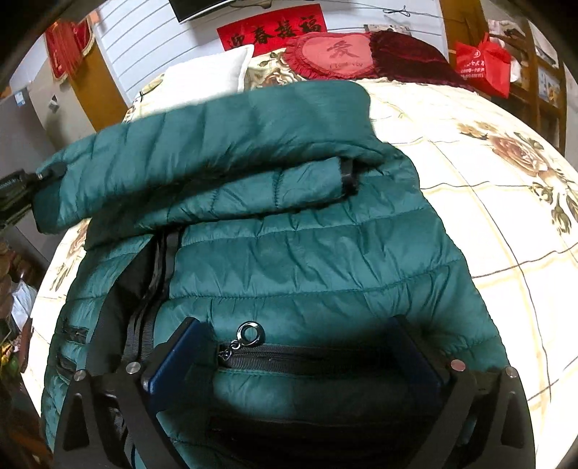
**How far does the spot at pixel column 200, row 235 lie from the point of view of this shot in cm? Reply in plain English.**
Roughly 15.9 cm.

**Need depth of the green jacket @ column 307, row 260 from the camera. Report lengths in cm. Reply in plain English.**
12.5 cm, roughly.

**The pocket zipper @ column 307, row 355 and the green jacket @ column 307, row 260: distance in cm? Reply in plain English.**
5.2 cm

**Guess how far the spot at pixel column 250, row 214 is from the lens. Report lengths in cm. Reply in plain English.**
Close to 15.3 cm.

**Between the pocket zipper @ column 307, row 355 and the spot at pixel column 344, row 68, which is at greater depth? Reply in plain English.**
The spot at pixel column 344, row 68.

